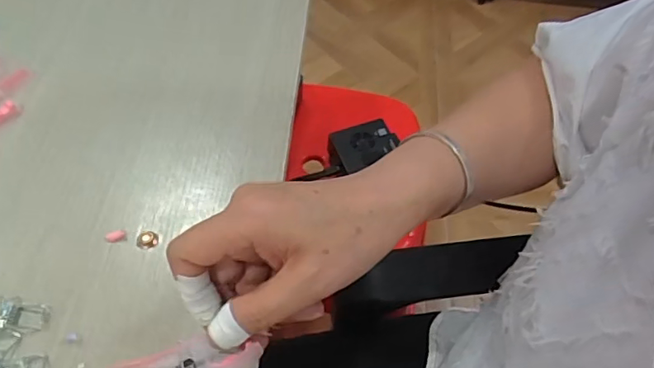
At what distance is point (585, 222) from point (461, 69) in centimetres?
134.8

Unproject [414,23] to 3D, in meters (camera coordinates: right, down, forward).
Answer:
(0.272, -0.501, 1.671)

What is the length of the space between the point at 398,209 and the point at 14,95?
11.10 inches

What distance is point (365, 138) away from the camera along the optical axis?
0.678 meters

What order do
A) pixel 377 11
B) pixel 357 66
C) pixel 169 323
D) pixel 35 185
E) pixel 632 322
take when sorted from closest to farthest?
pixel 632 322, pixel 169 323, pixel 35 185, pixel 357 66, pixel 377 11

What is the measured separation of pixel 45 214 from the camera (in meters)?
0.329

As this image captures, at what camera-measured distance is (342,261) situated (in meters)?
0.246

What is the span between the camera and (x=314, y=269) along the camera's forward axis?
24.3 cm

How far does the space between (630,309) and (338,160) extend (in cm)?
45.9

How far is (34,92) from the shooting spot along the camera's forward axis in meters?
0.379

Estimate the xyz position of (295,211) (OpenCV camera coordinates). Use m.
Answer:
(-0.015, 0.013, 0.245)

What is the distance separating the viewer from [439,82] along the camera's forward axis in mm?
1493

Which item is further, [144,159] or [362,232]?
[144,159]

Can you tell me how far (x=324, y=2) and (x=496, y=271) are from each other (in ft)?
4.709

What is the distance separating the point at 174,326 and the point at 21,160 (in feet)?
0.530

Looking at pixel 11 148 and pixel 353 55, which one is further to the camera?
pixel 353 55

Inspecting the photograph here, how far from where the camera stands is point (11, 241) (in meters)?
0.316

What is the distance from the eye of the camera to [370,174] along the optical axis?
0.949 feet

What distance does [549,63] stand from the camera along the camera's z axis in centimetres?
36.2

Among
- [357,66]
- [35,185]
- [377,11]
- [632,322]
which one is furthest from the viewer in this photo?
[377,11]

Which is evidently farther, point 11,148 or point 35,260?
point 11,148

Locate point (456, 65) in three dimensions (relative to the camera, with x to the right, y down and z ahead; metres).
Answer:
(0.373, -0.342, 1.548)

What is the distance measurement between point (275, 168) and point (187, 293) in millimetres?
121
